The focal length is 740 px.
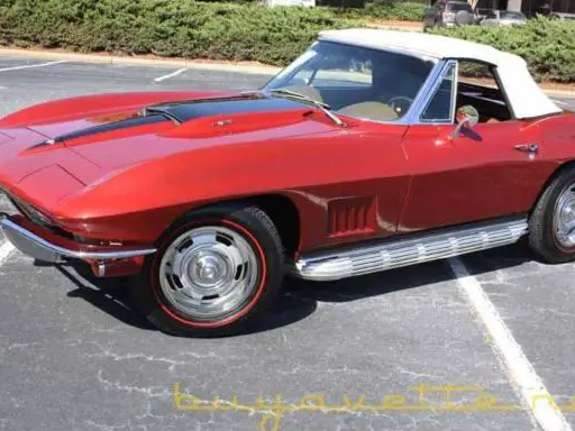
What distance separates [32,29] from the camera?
1727 centimetres

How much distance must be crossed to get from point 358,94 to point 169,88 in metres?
8.80

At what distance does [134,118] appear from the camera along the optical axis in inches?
166

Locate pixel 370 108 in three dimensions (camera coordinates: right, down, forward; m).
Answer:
(0.49, -0.64, 4.41)

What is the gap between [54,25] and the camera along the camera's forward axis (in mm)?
17279

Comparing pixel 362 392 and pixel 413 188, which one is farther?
pixel 413 188

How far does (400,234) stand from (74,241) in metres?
1.81

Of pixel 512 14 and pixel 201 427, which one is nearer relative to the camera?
pixel 201 427

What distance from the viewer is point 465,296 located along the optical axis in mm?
4480

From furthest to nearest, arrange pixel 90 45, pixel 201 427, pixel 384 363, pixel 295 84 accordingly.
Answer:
pixel 90 45 > pixel 295 84 > pixel 384 363 > pixel 201 427

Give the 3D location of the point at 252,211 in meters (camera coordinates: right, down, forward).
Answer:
(-0.17, -0.02, 3.65)

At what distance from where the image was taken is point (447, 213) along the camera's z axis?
438cm

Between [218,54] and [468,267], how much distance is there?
13.4m

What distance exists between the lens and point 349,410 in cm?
318

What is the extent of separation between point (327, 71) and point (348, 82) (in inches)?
8.4

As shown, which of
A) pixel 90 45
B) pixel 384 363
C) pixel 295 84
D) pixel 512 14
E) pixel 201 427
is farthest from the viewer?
pixel 512 14

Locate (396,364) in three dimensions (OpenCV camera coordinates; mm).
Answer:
(530, 719, 3605)

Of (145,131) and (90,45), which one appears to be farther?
(90,45)

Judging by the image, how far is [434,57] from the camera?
4.51m

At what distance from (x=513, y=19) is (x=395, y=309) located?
102 feet

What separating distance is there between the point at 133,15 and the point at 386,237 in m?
14.7

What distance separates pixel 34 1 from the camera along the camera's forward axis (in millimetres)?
17388

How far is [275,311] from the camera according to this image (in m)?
4.11
